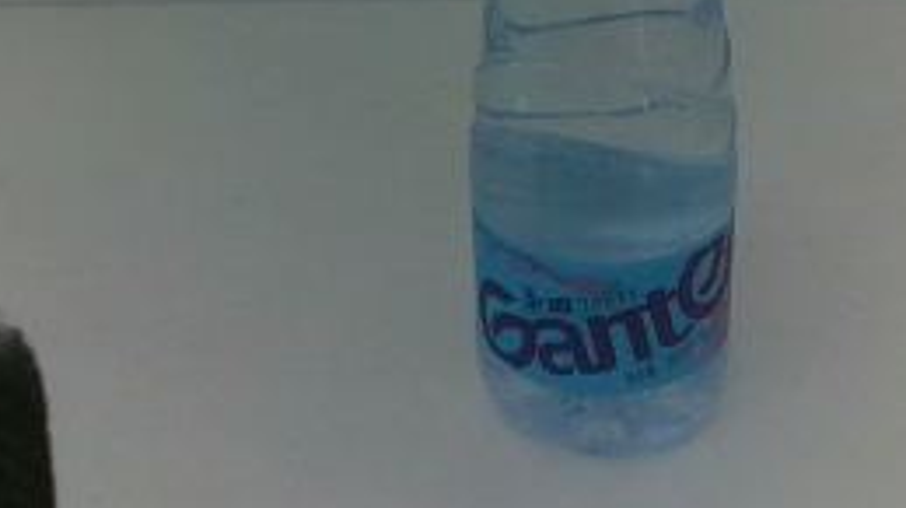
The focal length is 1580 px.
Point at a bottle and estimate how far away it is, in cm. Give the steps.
Location: (599, 82)
Endpoints: (477, 115), (736, 115)
Apparent span = 736 - 477 = 259 px
Real span: about 6.1 cm
Depth = focal length * real span / apparent span = 1580 * 6.1 / 259 = 37.2 cm
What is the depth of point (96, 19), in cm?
65.1
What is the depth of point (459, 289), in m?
0.464
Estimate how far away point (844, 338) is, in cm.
43.8
